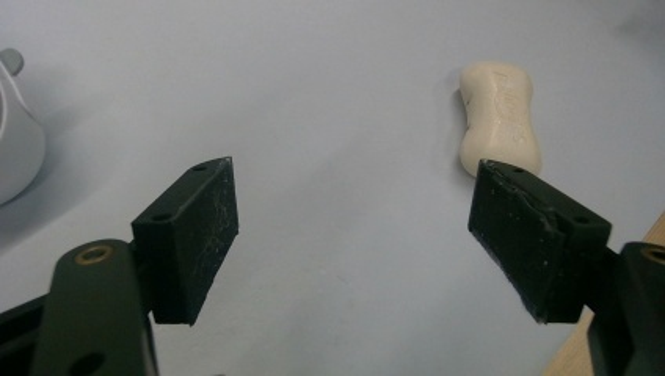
depth at the spot at pixel (316, 80)	257 mm
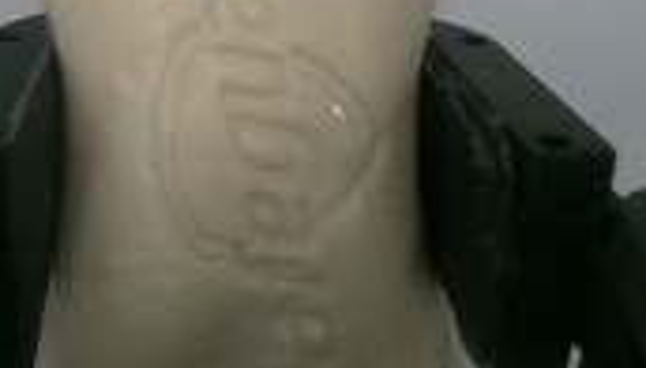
depth at the spot at pixel (482, 313)	82 mm
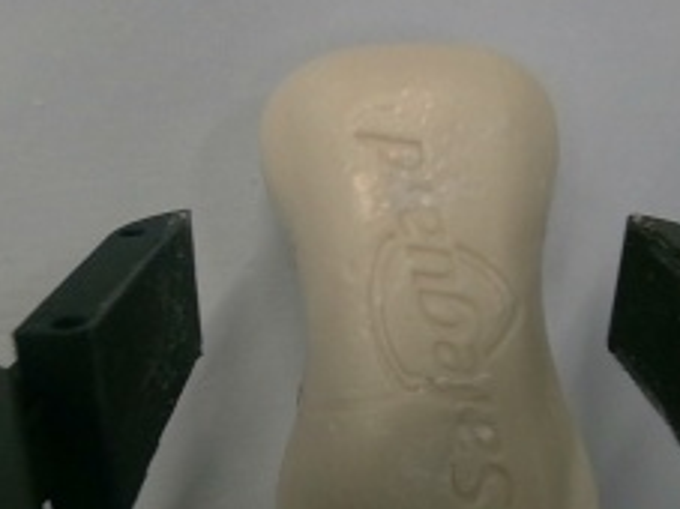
depth at the spot at pixel (124, 489)	78 mm
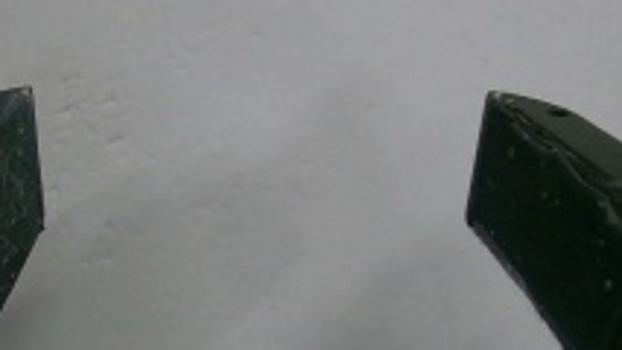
depth at the spot at pixel (611, 179)	83 mm
